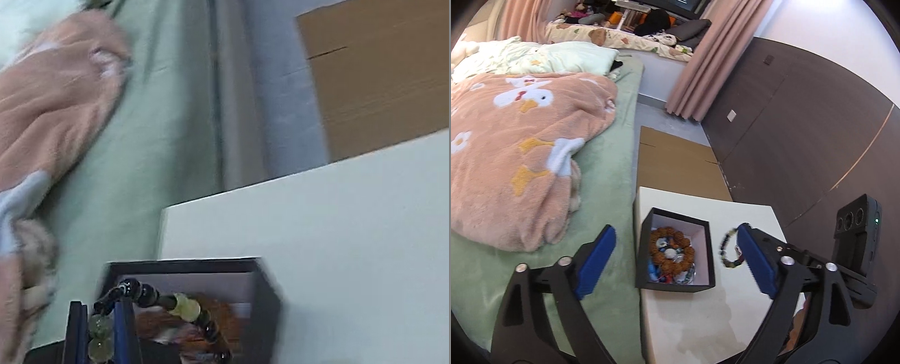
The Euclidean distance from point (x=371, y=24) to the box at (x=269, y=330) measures 112.6 cm.
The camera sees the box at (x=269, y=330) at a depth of 24.0 cm.
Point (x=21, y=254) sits 36.6 cm from the camera.
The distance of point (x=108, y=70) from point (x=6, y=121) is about 16.2 cm.
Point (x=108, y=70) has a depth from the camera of 56.5 cm.
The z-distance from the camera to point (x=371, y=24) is 113.3 cm.
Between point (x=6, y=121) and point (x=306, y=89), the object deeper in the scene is point (x=306, y=89).
